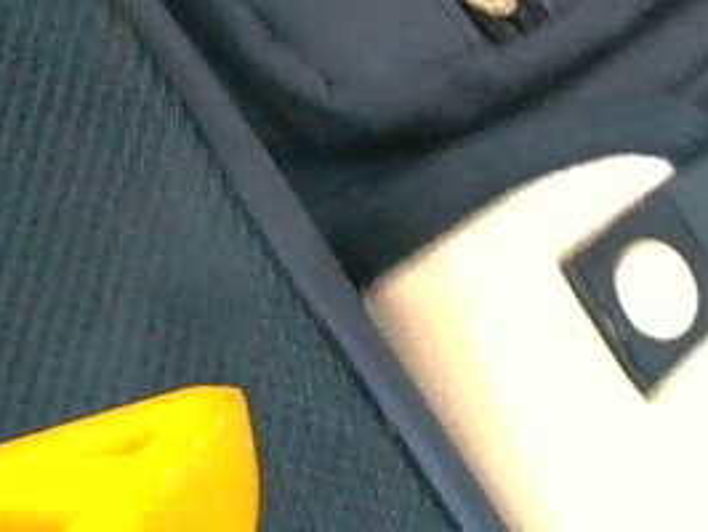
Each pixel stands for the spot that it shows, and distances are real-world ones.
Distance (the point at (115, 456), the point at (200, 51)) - 3.7 in
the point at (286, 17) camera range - 6.4 in
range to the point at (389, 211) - 6.6 in
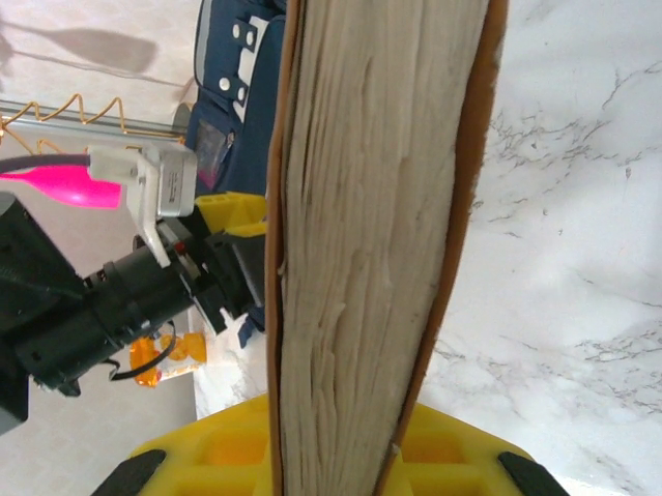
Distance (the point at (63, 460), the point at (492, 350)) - 31.2 in
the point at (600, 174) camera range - 8.5 in
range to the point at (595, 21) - 8.6 in
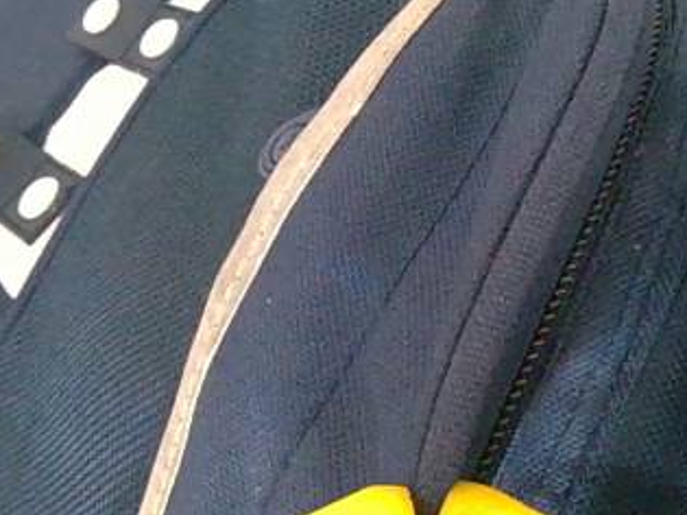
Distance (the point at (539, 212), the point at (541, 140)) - 0.4 in
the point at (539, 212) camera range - 3.8 in
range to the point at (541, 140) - 4.0 in
